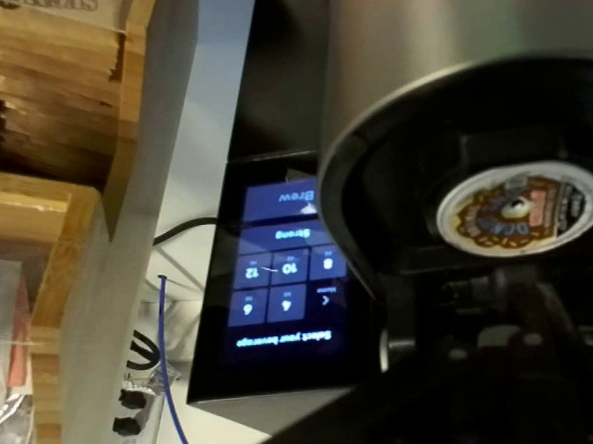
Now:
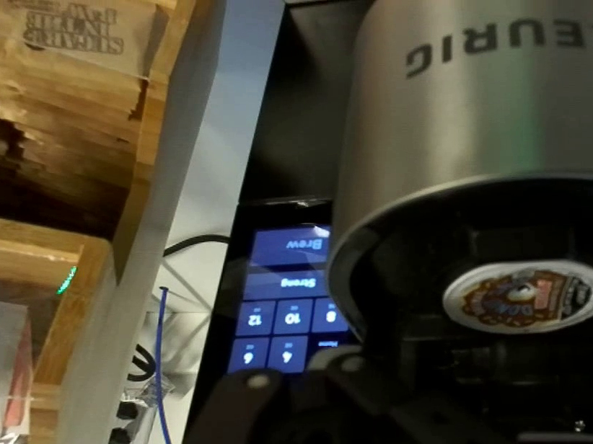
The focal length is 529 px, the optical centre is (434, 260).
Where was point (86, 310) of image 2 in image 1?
[80, 256]
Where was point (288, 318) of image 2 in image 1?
[285, 269]
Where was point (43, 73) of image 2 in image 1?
[18, 33]
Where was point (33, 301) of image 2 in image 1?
[26, 258]
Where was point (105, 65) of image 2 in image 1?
[80, 20]
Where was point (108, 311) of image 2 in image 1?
[103, 267]
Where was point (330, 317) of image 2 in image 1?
[327, 264]
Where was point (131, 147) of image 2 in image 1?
[114, 110]
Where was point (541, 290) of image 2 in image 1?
[535, 203]
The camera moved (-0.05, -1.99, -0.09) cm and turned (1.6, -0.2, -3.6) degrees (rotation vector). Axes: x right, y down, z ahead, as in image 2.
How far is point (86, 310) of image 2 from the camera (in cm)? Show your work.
Same point in image 1: (80, 256)
Lens distortion: small
Corrected for the turn = (80, 256) rotated by (-1.6, 0.2, 3.6) degrees = (83, 249)
Shift in y = 249 − 310 = -61 px
Pixels from centre = 249 − 260 = -11 px
Depth = (focal length × move down − pixels from centre × move ahead) / shift = (529 × (-1.99) − (-11) × (-0.09)) / (-61) = (-1052.71 − 0.99) / (-61) = -1053.7 / (-61) = 17.3 cm
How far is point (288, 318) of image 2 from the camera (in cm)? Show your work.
Same point in image 1: (285, 269)
Lens distortion: small
Corrected for the turn = (285, 269) rotated by (-1.6, 0.2, 3.6) degrees = (286, 274)
Shift in y = 274 − 318 = -44 px
Pixels from centre = 274 − 260 = 14 px
Depth = (focal length × move down − pixels from centre × move ahead) / shift = (529 × (-1.99) − 14 × (-0.09)) / (-44) = (-1052.71 − (-1.26)) / (-44) = -1051.45 / (-44) = 23.9 cm
